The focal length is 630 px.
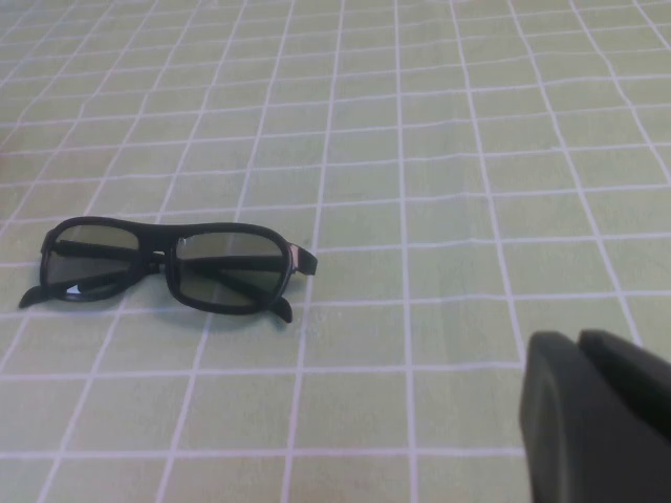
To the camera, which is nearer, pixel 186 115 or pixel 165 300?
pixel 165 300

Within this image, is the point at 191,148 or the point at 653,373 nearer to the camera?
the point at 653,373

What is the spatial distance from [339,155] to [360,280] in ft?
0.388

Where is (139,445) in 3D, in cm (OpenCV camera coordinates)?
(-8.1, 7.6, 26.8)

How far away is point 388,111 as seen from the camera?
0.445m

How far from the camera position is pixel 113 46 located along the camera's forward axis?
0.579m

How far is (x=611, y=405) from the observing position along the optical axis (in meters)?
0.083

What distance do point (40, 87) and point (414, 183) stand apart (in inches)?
13.48

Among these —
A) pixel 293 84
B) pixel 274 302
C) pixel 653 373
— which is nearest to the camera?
pixel 653 373

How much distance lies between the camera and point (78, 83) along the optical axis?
533 mm

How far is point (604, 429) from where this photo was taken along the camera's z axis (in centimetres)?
7.6

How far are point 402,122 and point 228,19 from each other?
0.256 meters

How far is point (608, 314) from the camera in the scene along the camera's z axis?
29.0 cm

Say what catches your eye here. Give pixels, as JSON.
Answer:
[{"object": "glasses", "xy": [172, 265]}]

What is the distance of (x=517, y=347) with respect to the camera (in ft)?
0.926

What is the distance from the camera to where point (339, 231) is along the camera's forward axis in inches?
13.98

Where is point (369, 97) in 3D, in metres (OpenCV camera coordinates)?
(0.026, -0.122, 0.463)

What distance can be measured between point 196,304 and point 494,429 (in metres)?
0.152
